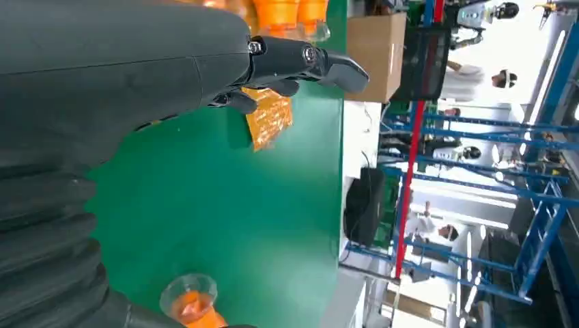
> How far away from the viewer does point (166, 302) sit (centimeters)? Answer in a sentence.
The range from the camera to point (166, 302) is 31.7 cm.
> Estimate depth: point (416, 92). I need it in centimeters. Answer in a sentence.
The depth of point (416, 92) is 181.3 cm.
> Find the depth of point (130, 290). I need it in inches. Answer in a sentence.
Looking through the camera, point (130, 290) is about 11.7 in away.
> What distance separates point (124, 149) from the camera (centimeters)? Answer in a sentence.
Measured from the camera, point (124, 149) is 27.1 cm away.
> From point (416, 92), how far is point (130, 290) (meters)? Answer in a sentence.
From point (416, 92) to point (130, 290) it is 1.871 m.
